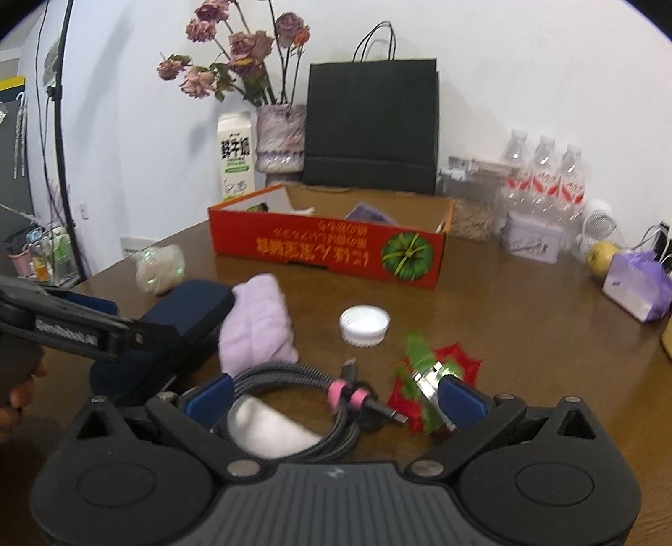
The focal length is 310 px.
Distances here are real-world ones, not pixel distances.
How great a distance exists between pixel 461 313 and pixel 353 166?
0.361 m

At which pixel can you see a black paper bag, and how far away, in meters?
(372, 126), 0.489 meters

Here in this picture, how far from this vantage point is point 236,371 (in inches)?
8.14

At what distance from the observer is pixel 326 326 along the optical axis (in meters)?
0.283

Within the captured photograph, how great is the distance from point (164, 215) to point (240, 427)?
101.1cm

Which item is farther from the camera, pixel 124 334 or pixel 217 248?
pixel 217 248

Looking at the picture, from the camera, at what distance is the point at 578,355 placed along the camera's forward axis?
0.778 ft

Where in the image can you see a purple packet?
(639, 286)

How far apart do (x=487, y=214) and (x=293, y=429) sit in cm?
48.6

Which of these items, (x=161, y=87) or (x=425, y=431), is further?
(x=161, y=87)

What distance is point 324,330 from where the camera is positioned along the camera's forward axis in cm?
27.8

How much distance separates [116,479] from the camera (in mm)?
42

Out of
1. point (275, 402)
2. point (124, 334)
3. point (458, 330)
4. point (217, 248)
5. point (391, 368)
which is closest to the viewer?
point (124, 334)

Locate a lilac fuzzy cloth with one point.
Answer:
(256, 324)

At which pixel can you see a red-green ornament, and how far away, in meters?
(420,355), 0.184 meters

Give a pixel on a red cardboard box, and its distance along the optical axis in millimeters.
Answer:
(328, 248), 366 millimeters

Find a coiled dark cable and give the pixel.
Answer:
[294,399]

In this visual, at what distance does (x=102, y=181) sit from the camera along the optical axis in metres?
0.991

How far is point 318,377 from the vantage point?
0.204 metres

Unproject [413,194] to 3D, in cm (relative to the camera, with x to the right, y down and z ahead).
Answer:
(13.2, -18.9, 50.9)

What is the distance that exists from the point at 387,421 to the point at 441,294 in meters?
0.193

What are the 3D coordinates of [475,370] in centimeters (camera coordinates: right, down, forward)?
(8.5, 4.1, 17.5)

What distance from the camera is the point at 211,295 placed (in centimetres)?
23.8
